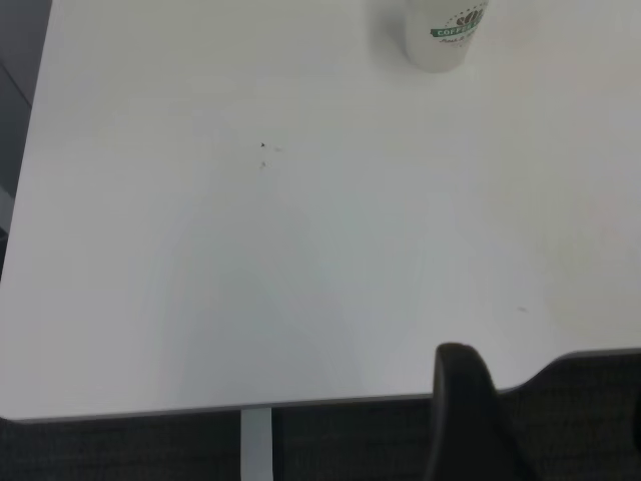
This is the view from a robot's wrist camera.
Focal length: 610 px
viewer distance to pixel column 544, row 76 (cm)	59
range to pixel column 383, row 118 (cm)	58
pixel column 448, row 90 / pixel column 264, row 117 distance (cm)	18
